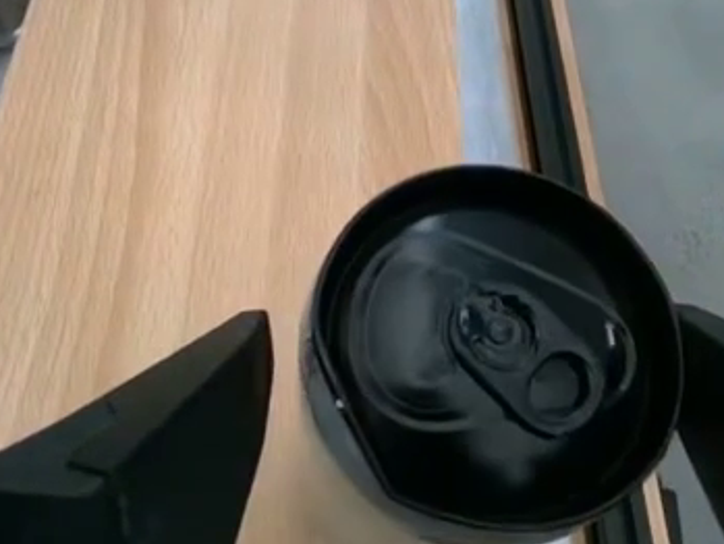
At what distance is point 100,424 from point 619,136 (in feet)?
4.994

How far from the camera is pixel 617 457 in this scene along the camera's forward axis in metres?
0.091

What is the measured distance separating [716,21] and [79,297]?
5.981ft

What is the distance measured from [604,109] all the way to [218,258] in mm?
1390

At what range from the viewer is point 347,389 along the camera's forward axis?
0.090 meters

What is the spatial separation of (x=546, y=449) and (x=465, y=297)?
2.3 cm

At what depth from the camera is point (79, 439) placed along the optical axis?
6.9cm

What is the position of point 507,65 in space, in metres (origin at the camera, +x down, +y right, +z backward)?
(-0.117, 0.082, -0.371)

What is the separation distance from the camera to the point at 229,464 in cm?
9.0

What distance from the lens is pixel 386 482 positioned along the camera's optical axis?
85 millimetres

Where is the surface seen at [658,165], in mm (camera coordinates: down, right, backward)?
(-232, 644, -1417)

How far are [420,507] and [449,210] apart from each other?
4.3cm

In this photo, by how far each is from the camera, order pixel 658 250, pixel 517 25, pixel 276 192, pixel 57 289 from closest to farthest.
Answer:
pixel 57 289 → pixel 276 192 → pixel 517 25 → pixel 658 250

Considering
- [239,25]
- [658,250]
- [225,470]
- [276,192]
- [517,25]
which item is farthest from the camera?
[658,250]

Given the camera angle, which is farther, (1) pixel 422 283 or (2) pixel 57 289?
(2) pixel 57 289

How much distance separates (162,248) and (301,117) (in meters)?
0.082

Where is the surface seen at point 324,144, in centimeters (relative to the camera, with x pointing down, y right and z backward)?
(-5.5, -1.6, -28.8)

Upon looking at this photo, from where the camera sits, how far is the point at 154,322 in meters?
0.251

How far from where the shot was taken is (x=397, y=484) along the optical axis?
0.286 ft

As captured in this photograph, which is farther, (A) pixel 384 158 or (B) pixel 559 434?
(A) pixel 384 158

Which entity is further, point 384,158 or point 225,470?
point 384,158

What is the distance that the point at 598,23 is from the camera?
1573 millimetres

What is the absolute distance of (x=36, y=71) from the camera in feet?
0.946
